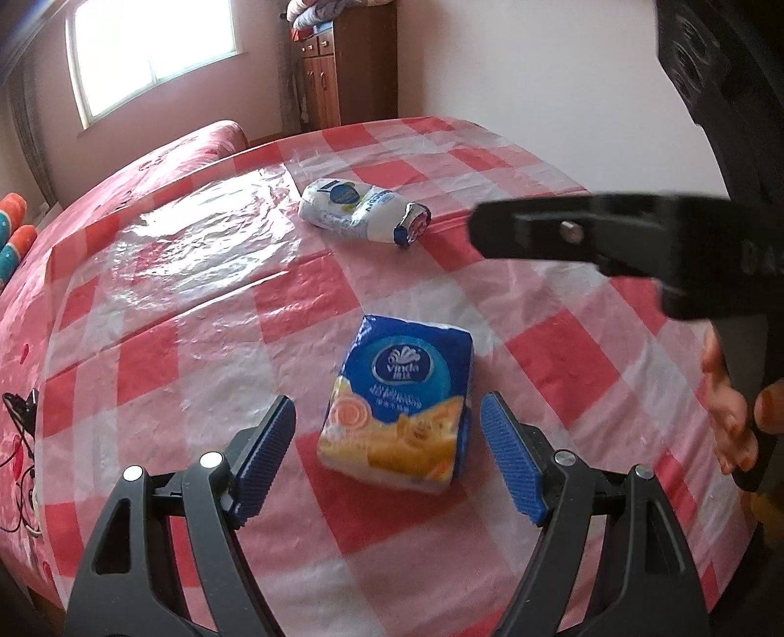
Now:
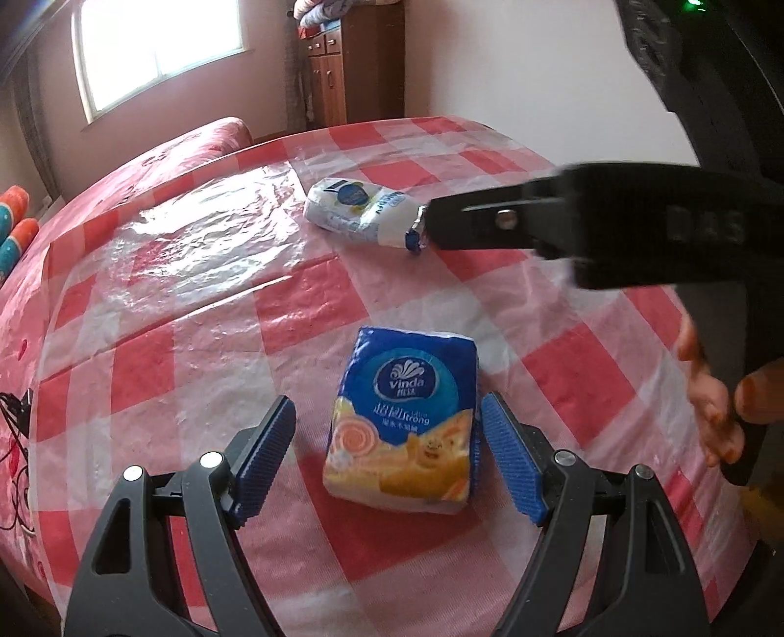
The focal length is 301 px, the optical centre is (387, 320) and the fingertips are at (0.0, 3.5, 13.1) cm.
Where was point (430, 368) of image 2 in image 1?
[426, 355]
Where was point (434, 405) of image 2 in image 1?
[427, 389]
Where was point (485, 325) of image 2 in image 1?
[470, 313]
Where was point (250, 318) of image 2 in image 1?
[250, 311]
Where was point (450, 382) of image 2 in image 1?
[443, 369]
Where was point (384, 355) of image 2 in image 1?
[384, 341]
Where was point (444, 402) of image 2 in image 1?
[436, 387]
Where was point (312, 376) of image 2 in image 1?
[308, 363]
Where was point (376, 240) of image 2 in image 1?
[366, 236]
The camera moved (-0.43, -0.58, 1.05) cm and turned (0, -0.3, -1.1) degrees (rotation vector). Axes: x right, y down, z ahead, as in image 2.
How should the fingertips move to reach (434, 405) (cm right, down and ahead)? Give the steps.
Same point in image 1: (427, 389)
Lens distortion: too large to triangulate
Depth ≈ 11.2 cm
Right of the camera = (x − centre x) × depth / focal length = (434 − 387) × 11.2 / 301 = 1.7 cm
Down from the camera = (y − centre y) × depth / focal length = (405 − 320) × 11.2 / 301 = 3.2 cm
From the fingertips = (right, down, depth) − fingertips = (1.7, 3.2, 11.2) − (0.0, 3.5, 13.1) = (1.7, -0.3, -1.9) cm
Between the fingers? yes
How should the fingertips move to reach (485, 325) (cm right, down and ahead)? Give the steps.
Same point in image 1: (470, 313)
Lens distortion: too large to triangulate
Depth ≈ 15.1 cm
Right of the camera ≈ 5.1 cm
Down from the camera ≈ 0.3 cm
From the fingertips = (right, down, depth) − fingertips = (5.1, 0.3, 15.1) − (0.0, 3.5, 13.1) = (5.1, -3.2, 2.0) cm
Between the fingers? no
